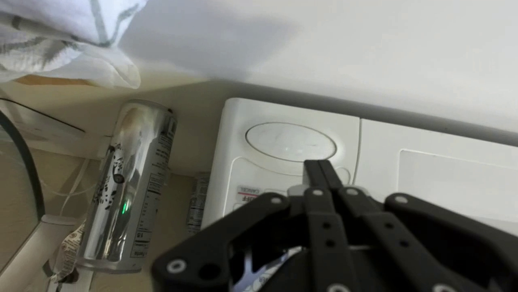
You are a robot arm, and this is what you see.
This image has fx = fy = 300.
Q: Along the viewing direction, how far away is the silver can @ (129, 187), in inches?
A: 9.8 inches
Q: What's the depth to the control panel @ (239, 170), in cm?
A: 19.3 centimeters
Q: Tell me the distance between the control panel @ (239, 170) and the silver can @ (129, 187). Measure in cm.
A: 11.2 centimeters
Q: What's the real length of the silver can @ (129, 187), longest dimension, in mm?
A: 146 millimeters
